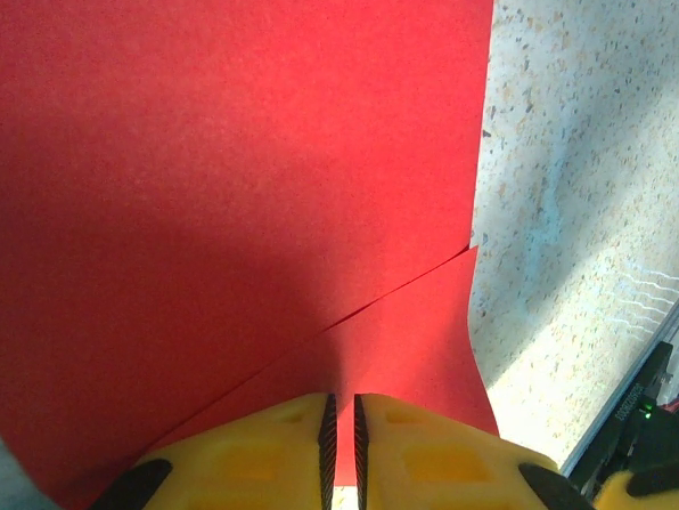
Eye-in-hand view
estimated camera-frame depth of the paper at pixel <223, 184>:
0.06 metres
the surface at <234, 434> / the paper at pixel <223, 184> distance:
0.04 metres
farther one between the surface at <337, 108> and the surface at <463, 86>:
The surface at <463, 86>
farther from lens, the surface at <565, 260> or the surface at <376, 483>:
The surface at <565, 260>
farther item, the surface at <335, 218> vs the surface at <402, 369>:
The surface at <402, 369>
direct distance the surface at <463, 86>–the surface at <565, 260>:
0.10 metres
